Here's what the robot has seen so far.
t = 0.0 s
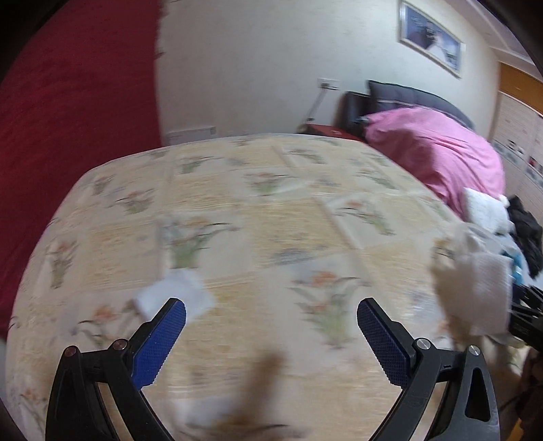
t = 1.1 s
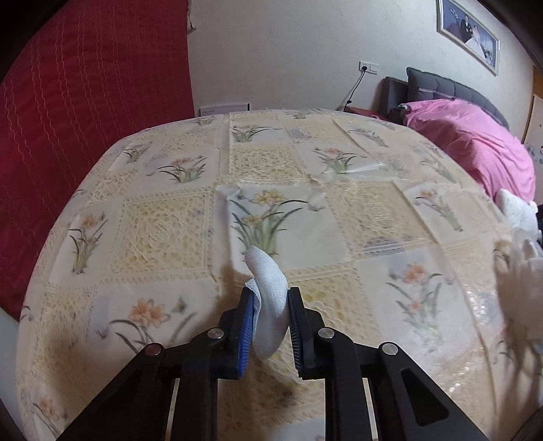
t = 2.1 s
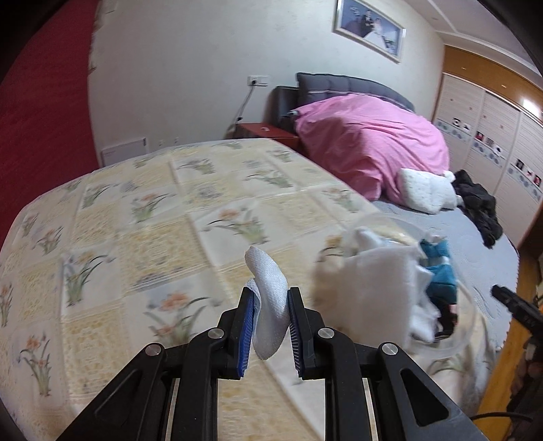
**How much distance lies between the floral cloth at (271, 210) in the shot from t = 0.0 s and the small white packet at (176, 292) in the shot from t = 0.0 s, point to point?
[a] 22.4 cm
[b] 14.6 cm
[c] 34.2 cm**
b

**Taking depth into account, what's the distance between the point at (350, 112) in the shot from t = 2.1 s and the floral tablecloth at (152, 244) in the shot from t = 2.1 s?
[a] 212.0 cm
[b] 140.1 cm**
b

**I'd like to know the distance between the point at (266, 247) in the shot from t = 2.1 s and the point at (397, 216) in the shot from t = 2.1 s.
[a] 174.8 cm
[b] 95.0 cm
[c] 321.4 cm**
b

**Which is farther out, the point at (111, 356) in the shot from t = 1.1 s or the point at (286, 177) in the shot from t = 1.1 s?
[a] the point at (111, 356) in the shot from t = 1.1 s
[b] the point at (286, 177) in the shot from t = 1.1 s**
b

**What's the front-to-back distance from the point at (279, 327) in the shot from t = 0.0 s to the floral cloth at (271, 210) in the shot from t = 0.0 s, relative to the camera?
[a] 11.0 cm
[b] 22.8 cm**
a

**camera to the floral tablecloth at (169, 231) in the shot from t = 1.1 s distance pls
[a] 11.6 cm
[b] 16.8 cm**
b

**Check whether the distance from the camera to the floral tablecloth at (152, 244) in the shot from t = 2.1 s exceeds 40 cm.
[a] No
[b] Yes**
a

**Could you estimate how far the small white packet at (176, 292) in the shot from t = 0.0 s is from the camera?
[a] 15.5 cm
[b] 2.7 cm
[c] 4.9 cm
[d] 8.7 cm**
a

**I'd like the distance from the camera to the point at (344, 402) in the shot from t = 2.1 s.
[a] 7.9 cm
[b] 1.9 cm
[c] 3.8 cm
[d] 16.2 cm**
c

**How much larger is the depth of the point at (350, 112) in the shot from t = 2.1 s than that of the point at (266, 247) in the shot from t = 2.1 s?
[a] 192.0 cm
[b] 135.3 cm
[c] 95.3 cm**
c

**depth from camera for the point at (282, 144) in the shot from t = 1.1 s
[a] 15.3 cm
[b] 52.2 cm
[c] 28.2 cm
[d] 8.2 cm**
c

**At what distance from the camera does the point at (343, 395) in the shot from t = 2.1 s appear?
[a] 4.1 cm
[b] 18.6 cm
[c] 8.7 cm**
a

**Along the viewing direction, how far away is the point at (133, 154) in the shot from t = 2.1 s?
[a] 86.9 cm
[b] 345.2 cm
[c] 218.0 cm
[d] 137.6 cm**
d

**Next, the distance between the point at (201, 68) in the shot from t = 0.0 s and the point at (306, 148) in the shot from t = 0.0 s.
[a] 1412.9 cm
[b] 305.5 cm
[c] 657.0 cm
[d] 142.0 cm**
d

